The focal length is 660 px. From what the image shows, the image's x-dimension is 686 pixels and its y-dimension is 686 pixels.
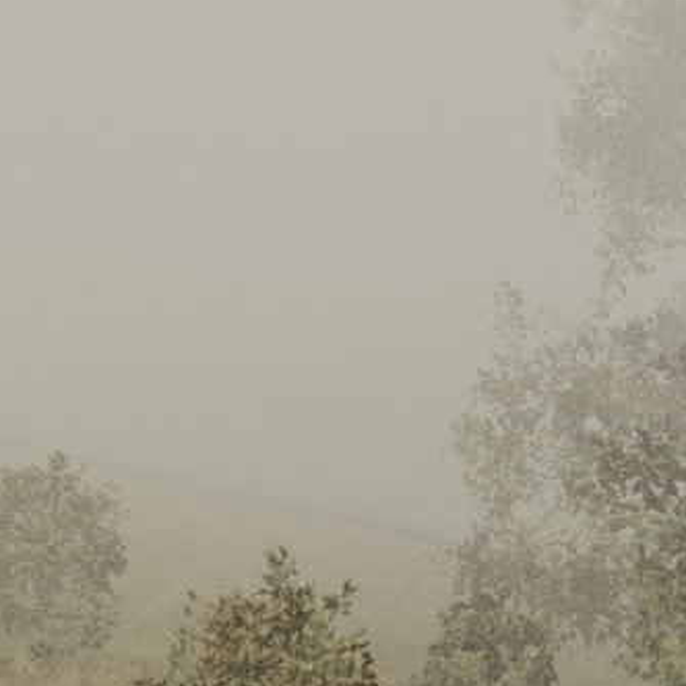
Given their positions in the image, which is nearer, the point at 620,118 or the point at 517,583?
the point at 620,118

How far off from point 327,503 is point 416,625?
1119 inches

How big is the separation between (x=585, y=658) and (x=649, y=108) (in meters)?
15.4

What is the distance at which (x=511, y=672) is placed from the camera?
36.7 feet

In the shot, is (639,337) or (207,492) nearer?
(639,337)

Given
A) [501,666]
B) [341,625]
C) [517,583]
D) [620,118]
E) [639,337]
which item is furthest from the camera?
[341,625]

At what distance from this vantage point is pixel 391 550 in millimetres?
32112

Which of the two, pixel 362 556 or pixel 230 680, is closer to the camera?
pixel 230 680

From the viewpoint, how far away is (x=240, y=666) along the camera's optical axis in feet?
26.3

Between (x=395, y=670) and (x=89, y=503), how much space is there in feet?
23.6

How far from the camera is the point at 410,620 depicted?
18471 mm

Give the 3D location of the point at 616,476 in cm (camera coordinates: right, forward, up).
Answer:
(445, 1016, -214)

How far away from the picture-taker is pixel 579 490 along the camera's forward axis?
10.0 metres

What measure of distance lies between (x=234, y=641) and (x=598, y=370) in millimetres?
10596

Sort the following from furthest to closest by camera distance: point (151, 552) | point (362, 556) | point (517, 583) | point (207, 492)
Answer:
point (207, 492)
point (362, 556)
point (151, 552)
point (517, 583)

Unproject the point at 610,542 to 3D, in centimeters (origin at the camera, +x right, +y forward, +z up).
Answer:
(566, 1333, -415)

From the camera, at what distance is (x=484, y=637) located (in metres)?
11.6

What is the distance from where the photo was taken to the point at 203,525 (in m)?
27.3

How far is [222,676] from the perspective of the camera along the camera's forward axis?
761 centimetres
